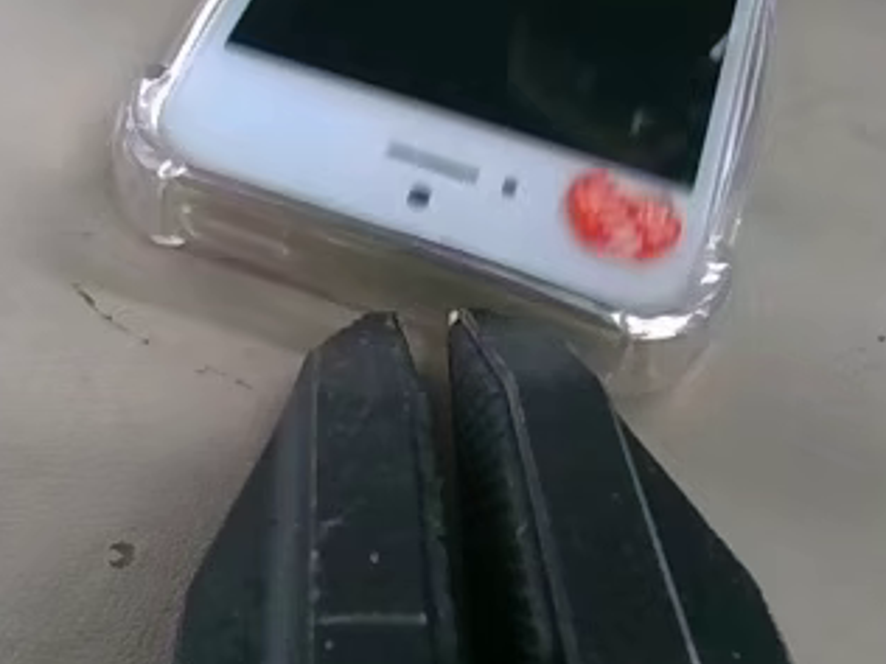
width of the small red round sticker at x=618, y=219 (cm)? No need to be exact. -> Probably around 1 cm.
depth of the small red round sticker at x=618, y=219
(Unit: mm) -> 104 mm or so.
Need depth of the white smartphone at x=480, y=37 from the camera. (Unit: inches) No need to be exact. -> The camera is 5 in from the white smartphone at x=480, y=37.
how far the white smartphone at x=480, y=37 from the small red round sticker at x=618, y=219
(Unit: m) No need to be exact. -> I get 0.03 m.
